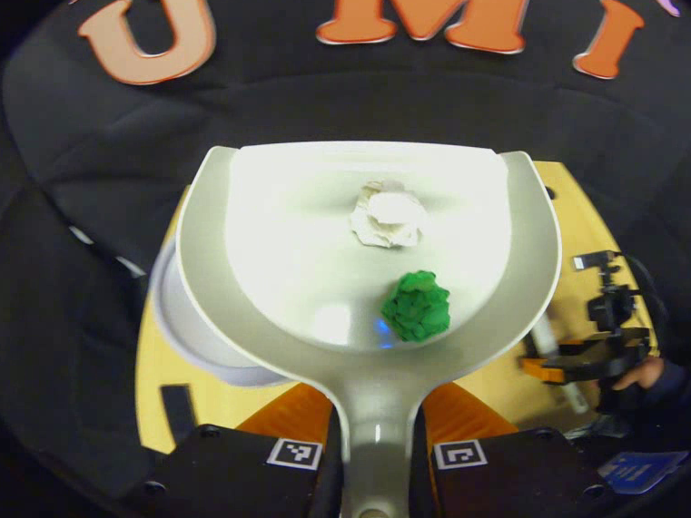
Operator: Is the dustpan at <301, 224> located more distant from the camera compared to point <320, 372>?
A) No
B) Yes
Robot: B
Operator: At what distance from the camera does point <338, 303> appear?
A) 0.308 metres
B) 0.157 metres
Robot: B
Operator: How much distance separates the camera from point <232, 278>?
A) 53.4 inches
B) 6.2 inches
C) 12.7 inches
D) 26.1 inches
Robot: B
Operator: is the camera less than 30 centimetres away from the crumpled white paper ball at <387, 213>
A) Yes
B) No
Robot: A
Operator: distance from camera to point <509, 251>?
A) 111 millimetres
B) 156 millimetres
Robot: B
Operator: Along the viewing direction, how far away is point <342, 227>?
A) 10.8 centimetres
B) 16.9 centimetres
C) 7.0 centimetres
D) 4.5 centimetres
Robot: B
